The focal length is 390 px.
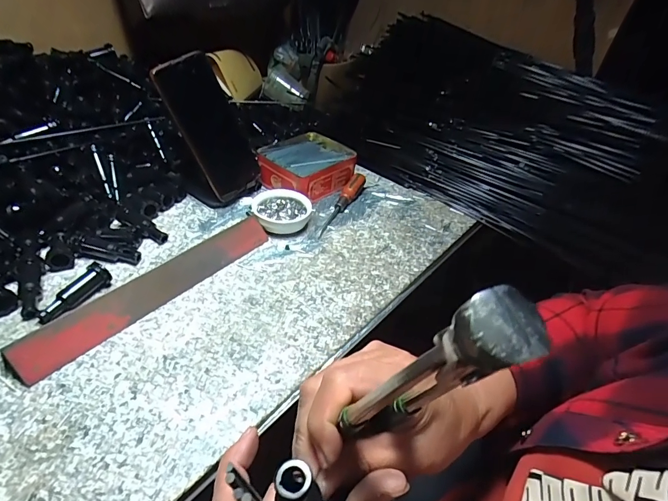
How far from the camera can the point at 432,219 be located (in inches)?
21.66

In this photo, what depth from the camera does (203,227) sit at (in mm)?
480

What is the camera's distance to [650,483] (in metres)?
0.173

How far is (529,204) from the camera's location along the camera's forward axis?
564mm

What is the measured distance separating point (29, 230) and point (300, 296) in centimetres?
29.2

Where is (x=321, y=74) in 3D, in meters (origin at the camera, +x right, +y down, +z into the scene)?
(-0.025, -0.362, 0.797)

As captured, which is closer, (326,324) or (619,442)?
(619,442)

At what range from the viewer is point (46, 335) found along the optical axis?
0.314 m

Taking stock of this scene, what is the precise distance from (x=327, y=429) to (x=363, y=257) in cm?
30.0

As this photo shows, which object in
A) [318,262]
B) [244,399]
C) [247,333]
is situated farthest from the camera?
[318,262]

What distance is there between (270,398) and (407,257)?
0.792 ft

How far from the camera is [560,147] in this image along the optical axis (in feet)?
1.921

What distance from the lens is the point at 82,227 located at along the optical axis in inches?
17.39

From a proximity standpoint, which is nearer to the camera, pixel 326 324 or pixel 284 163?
pixel 326 324

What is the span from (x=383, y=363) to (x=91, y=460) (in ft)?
0.725

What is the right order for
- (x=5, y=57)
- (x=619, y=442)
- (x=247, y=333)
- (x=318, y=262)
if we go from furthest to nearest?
(x=5, y=57)
(x=318, y=262)
(x=247, y=333)
(x=619, y=442)

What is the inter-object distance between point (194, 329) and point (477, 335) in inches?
12.45

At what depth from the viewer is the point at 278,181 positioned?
538 millimetres

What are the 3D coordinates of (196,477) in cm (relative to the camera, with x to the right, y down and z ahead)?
(-9.4, 15.6, 26.6)

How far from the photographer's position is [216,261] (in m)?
0.425

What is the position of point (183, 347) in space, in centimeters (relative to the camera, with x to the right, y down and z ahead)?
(-13.3, 8.6, 34.3)

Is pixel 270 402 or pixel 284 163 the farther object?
pixel 284 163

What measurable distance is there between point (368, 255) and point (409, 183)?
0.193 meters
